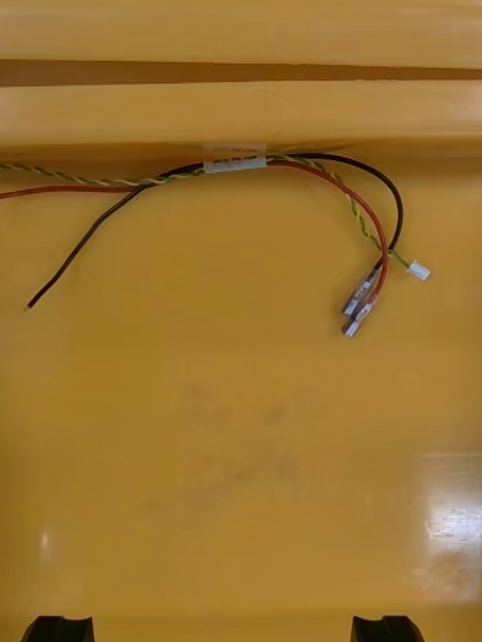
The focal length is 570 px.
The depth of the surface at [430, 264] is 24.3 centimetres.
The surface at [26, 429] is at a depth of 25.3 centimetres.
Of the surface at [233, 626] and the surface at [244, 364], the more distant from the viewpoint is the surface at [233, 626].
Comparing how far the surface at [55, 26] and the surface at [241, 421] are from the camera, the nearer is the surface at [55, 26].
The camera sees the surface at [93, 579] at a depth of 27.7 centimetres.
